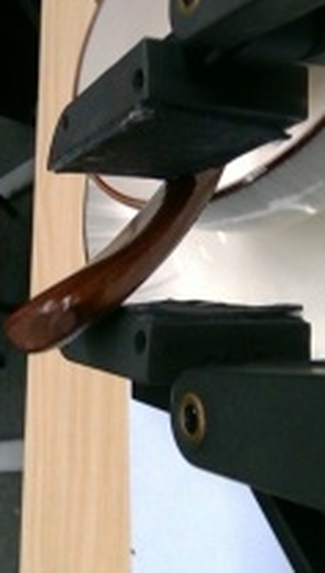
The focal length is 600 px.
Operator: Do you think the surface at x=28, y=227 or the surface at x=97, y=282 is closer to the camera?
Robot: The surface at x=97, y=282.
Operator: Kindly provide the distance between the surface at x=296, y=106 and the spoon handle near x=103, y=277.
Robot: 3.7 cm.
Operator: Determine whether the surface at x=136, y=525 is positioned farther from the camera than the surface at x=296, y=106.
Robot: Yes.
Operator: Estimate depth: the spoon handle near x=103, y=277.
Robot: 9.2 cm.
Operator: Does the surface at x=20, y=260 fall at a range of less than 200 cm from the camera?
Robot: Yes.
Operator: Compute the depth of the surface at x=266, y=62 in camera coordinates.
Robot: 8.2 cm.
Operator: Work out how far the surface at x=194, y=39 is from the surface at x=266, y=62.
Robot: 1.2 cm.
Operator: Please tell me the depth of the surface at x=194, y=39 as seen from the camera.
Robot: 7.5 cm.
